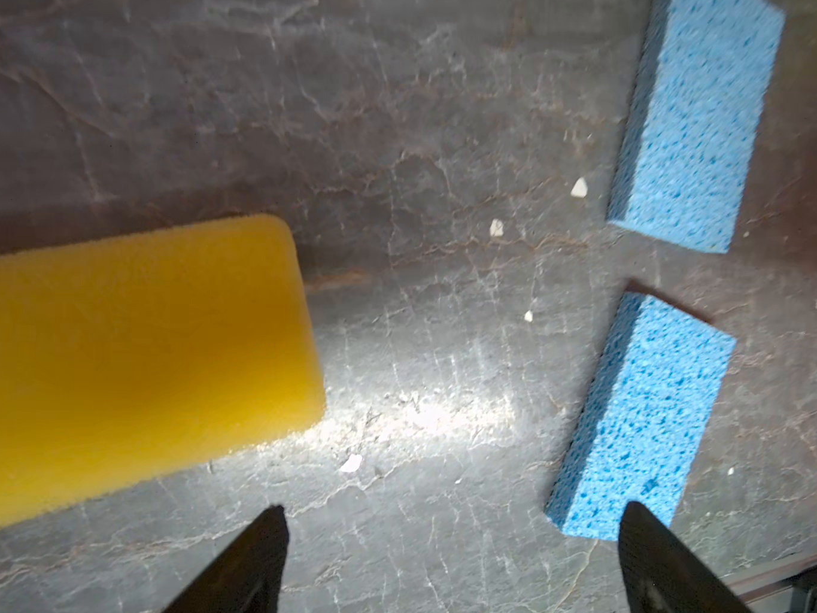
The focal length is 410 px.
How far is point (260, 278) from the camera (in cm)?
12.7
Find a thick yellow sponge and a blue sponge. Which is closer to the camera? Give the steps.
Thick yellow sponge: pixel (84, 367), depth ≈ 11.4 cm
Blue sponge: pixel (714, 26), depth ≈ 19.5 cm
Comparison: 11.4 < 19.5
Closer to the camera: thick yellow sponge
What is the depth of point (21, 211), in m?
0.125
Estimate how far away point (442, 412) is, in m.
0.187
